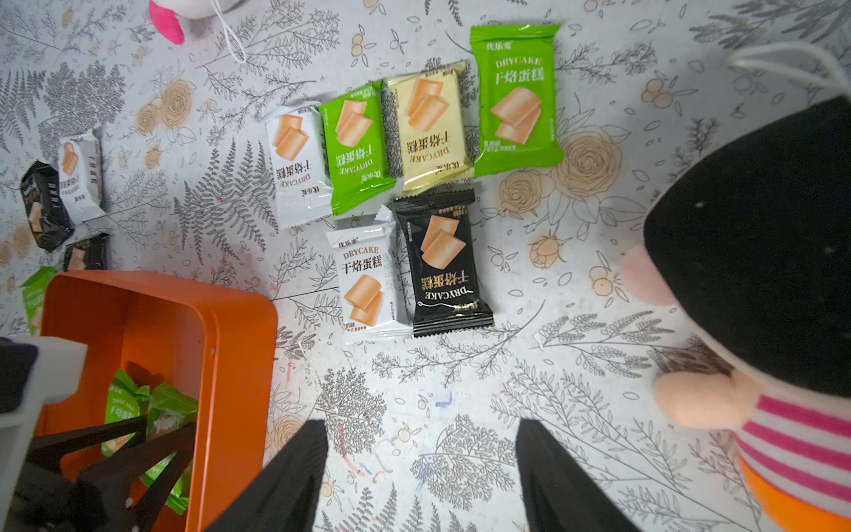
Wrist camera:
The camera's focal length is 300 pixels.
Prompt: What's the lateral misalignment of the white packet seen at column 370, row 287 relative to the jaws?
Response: 3.7 centimeters to the left.

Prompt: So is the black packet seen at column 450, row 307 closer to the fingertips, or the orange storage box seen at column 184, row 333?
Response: The black packet.

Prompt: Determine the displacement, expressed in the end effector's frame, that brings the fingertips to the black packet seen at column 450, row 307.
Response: 1.7 centimeters to the right; 2.0 centimeters down; 9.8 centimeters forward.

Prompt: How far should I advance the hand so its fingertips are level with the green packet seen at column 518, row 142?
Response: 12.8 centimeters.

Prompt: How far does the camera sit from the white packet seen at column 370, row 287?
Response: 20.8 centimeters.

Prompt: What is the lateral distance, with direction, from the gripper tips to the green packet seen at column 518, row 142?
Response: 5.7 centimeters to the right.

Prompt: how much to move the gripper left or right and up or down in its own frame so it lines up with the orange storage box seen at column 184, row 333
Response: 22.0 centimeters to the left; 8.6 centimeters down.

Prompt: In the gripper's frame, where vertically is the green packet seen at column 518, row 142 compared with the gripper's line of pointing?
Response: 6.9 centimeters up.

